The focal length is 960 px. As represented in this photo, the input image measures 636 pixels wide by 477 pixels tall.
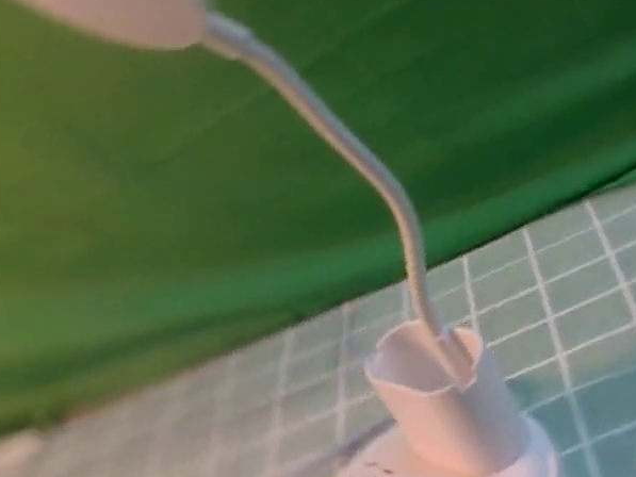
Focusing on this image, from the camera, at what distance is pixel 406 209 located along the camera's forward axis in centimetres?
40.1

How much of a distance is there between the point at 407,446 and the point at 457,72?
264 mm

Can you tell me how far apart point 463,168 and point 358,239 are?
96mm

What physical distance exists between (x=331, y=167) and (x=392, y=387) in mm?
264

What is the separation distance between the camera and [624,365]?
502 millimetres

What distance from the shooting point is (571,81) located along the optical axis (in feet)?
2.062

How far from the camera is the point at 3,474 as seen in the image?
76.2 centimetres

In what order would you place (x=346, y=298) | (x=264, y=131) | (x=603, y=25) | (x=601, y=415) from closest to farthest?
1. (x=601, y=415)
2. (x=603, y=25)
3. (x=264, y=131)
4. (x=346, y=298)

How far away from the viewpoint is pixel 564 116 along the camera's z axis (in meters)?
0.637

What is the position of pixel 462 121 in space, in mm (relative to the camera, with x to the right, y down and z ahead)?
(98, -79, 650)

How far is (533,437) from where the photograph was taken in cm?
45.0

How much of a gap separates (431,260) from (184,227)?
17.9cm

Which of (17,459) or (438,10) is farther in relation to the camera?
(17,459)

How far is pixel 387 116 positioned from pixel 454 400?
27.7 cm

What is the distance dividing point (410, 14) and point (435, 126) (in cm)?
7.9

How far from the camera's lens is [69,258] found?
0.729 meters

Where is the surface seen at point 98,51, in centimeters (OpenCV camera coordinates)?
(-13.9, -11.9, 64.0)

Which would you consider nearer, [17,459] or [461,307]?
[461,307]

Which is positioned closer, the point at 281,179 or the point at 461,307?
the point at 461,307

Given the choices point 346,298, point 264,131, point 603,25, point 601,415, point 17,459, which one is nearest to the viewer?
point 601,415

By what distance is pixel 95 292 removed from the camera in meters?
0.742

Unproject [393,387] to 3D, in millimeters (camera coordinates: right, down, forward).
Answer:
(35, 69, 443)

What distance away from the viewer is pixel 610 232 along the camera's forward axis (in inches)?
23.89
